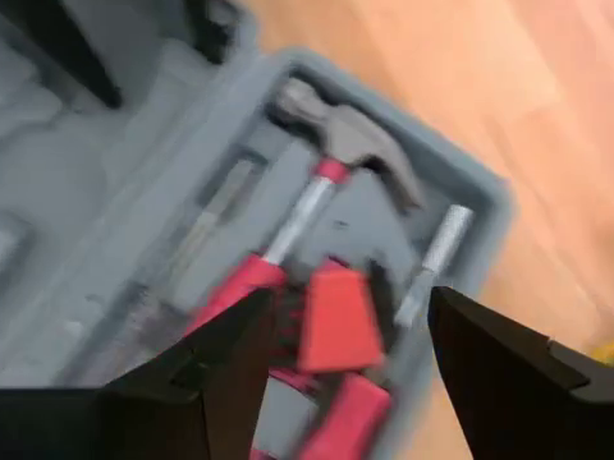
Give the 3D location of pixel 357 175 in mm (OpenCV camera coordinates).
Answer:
(21, -22, 171)

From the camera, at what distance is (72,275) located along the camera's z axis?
162 millimetres

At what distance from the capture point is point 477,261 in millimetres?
166

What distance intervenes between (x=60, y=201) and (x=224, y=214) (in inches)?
2.62

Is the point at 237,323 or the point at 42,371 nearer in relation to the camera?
the point at 237,323

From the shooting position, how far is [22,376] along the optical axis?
15.1 centimetres

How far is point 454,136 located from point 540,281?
0.265 ft

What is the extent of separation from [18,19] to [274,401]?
0.162 m

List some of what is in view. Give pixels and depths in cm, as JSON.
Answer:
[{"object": "hammer", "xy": [342, 141], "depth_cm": 16.9}, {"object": "case", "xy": [54, 192], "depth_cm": 16.7}]

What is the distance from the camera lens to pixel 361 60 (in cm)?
20.5

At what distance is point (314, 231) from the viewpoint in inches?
6.53

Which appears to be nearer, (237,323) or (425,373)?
(237,323)

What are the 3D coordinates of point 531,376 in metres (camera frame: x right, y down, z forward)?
(0.035, 0.023, 0.064)

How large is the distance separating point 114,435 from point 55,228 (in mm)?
155

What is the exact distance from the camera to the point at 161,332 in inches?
6.21

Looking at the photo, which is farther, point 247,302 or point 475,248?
point 475,248

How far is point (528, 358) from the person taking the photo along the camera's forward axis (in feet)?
0.217

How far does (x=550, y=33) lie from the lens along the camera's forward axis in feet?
0.745
